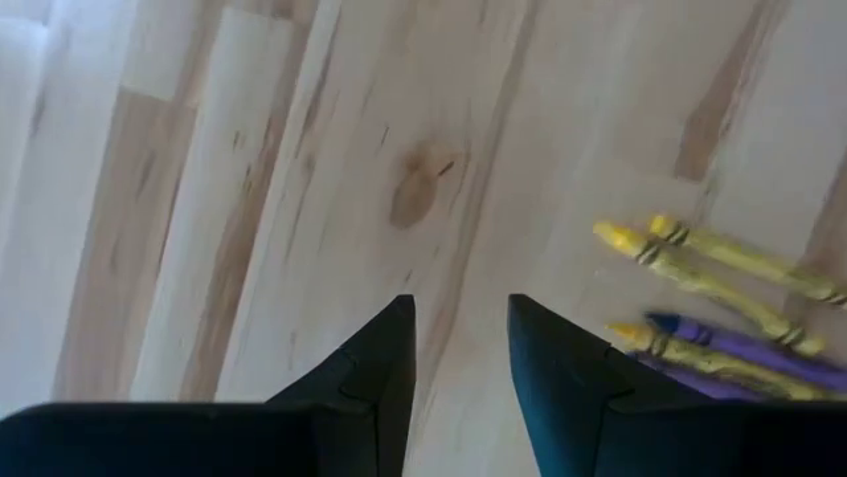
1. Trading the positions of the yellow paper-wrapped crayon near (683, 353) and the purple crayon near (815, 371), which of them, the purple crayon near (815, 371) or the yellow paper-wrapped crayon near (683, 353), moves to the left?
The purple crayon
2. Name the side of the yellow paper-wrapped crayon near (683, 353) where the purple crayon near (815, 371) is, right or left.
Right
